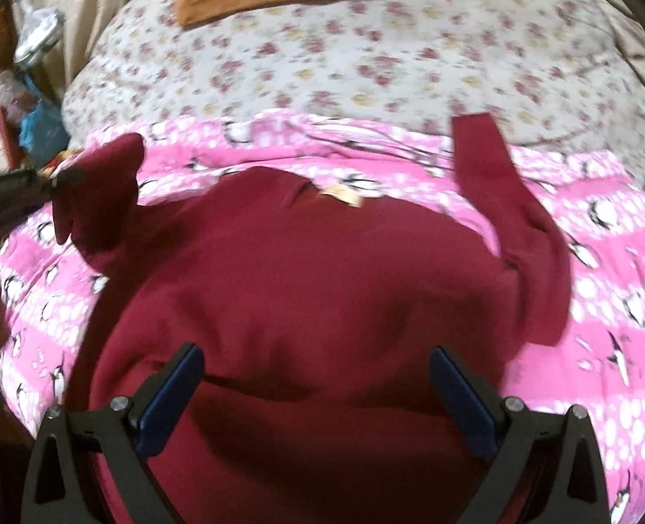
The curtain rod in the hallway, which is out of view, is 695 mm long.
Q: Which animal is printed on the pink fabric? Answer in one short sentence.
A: The pink fabric has penguins printed on it.
Q: From this vantage point, how far off is point 455,367?
A: 3.5 inches
Q: What's the z-distance of the floral bedsheet at 371,62 from the camera?
A: 12.8 inches
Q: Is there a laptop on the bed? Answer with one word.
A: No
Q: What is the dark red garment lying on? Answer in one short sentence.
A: It is lying on a pink and white patterned cloth.
Q: How far is point 400,88 from where the picture was taken?
A: 12.7 inches
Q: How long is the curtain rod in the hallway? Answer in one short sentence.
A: The curtain rod in the hallway is 695 mm long.
Q: please estimate depth for point 445,91
A: 12.1 inches
